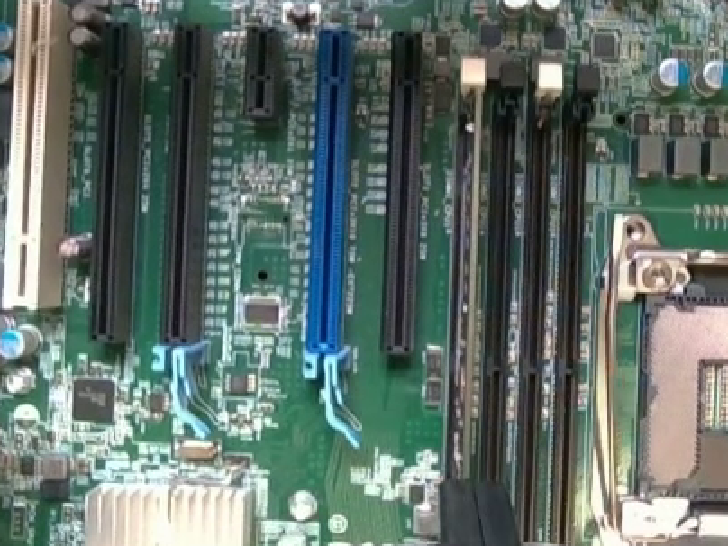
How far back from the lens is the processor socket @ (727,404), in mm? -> approximately 199 mm
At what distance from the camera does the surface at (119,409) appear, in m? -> approximately 0.213 m
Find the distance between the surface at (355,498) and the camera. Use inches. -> approximately 8.2 in
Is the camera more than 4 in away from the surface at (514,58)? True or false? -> true
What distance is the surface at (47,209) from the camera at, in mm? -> approximately 202 mm
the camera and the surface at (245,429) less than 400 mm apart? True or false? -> true
